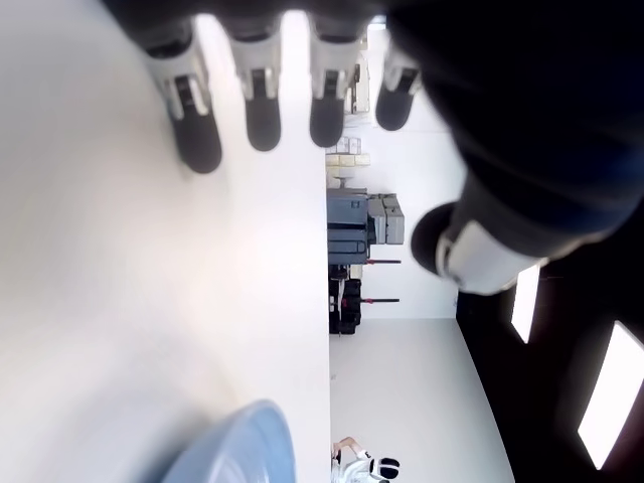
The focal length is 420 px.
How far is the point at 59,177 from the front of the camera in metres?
0.066

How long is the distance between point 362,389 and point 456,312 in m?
1.523

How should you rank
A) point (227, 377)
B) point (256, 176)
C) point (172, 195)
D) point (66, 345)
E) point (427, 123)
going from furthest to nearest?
point (427, 123)
point (256, 176)
point (227, 377)
point (172, 195)
point (66, 345)

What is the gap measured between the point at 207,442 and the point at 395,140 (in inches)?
159.99

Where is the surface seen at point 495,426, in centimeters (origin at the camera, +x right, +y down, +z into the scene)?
(137.8, 143.5, 282.5)

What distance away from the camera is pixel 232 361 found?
17.7cm

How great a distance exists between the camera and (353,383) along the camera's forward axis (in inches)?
130.18

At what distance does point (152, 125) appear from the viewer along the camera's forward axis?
99 mm

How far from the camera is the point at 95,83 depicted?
7.3 cm

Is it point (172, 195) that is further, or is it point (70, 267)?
point (172, 195)

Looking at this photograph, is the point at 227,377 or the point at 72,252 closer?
the point at 72,252

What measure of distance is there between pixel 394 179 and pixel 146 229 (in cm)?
410.1

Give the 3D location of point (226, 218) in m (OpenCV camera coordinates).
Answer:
(-0.037, -0.010, 0.167)

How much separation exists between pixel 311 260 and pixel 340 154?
3.706 m

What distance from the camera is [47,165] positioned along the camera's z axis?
0.062 metres

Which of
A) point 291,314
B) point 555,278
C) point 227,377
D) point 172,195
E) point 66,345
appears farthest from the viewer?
point 555,278

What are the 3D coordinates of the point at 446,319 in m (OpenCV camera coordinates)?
(1.323, 0.797, 4.233)

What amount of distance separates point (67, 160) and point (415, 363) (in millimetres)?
3756

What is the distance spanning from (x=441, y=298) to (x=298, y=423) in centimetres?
404.5

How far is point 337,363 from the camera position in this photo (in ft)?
11.551

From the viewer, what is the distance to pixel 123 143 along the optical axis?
87 millimetres

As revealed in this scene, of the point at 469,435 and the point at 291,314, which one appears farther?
the point at 469,435

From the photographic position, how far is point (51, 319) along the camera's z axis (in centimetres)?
6.4
